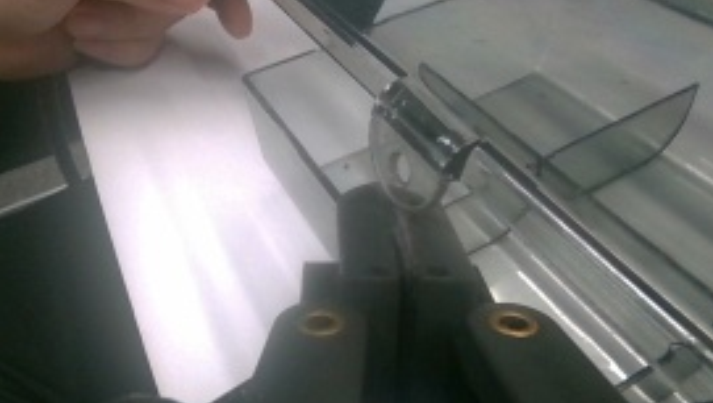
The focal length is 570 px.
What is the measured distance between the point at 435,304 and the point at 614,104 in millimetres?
166

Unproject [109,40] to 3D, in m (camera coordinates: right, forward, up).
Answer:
(-0.107, 0.245, 0.069)

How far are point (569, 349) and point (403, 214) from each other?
3.8cm

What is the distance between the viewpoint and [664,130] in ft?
0.601

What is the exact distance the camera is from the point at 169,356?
6.00 inches

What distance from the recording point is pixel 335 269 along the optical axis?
3.41 inches

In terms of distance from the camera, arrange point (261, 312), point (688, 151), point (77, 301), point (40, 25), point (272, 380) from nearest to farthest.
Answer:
point (272, 380) → point (261, 312) → point (688, 151) → point (40, 25) → point (77, 301)

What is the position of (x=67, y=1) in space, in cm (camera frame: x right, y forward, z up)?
(-11.0, 21.4, 7.6)

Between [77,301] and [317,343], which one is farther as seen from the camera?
[77,301]

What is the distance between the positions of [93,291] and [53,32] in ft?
0.412

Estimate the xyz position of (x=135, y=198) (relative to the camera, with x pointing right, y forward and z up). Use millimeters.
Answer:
(-78, 200, 1)

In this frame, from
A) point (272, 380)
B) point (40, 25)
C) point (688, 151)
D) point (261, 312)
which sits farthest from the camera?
point (40, 25)

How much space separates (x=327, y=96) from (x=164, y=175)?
6.8 cm

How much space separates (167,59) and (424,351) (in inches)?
9.10

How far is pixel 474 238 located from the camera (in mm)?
166

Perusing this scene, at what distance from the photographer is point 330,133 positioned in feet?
0.655

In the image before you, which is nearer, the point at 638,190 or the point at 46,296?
the point at 638,190

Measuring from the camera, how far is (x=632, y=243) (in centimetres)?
16.5

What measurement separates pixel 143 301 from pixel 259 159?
0.067m

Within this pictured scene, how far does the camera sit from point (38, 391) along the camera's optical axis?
0.246 m

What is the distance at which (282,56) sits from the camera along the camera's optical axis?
259 millimetres

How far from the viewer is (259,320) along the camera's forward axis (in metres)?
0.158
